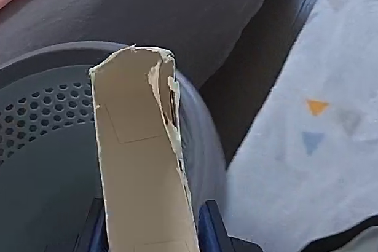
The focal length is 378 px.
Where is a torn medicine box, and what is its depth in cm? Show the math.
Location: (147, 184)
Edge pixels: (103, 193), (188, 182)
Span in pixels = √((188 − 103)² + (193 − 182)²) = 86 px
Real span ≈ 2.5 cm
Distance = focal length × real span ÷ span in pixels = 378 × 2.5 ÷ 86 = 11.0 cm
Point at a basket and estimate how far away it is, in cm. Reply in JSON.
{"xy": [6, 135], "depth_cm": 35.7}
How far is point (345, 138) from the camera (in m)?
0.220
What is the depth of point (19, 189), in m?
0.382
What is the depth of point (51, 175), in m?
0.401
